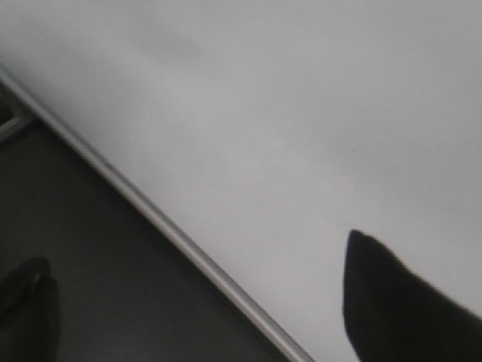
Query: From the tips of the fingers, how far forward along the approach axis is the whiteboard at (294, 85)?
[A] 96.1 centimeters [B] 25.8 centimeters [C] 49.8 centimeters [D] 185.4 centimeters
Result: B
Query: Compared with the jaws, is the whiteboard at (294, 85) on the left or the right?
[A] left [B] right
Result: B
